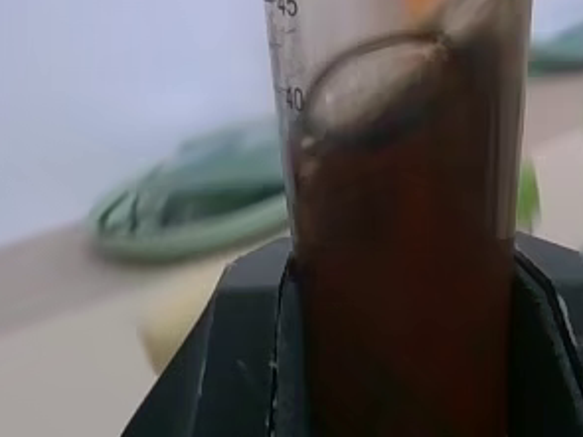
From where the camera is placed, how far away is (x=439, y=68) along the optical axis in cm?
7.0

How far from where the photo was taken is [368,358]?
0.260 feet

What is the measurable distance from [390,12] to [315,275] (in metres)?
0.027

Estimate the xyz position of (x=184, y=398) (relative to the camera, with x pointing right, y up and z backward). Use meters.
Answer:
(-0.009, -0.015, -0.067)

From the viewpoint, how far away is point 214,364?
69 millimetres

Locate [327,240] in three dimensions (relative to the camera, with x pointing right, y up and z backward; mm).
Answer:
(4, -2, -78)

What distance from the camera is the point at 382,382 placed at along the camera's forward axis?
8.0cm

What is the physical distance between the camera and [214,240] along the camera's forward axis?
1.667ft

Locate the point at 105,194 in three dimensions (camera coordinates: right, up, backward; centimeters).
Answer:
(-14.0, 1.8, -60.1)

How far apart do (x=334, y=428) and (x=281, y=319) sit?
1.8cm

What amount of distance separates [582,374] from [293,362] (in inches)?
1.01

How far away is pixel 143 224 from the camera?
1.798 ft

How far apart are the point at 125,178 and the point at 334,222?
0.600m

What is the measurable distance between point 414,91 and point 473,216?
0.014m

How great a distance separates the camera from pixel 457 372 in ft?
0.260

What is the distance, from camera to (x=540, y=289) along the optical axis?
0.076 metres

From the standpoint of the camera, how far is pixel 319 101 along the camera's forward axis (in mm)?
74
